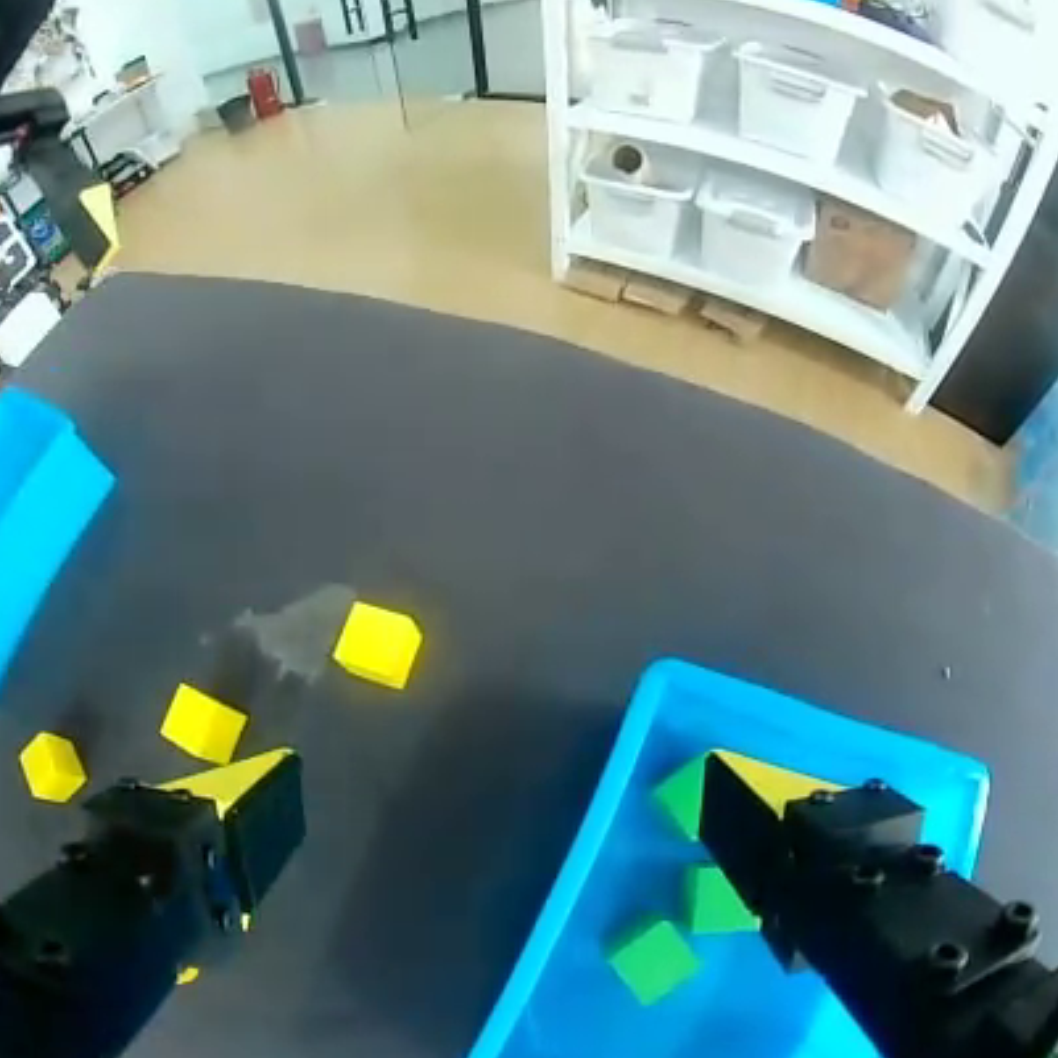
The yellow cube at pixel (378, 642) is where the green cube at pixel (653, 959) has to end up. Which way does it move, left or right? Answer: left
Is the yellow cube at pixel (378, 642) narrow enough for a parallel gripper with a 3 in stroke? Answer: yes
Compared to the yellow cube at pixel (378, 642), which way vertically is the green cube at pixel (653, 959) in the image, down or up? Answer: down
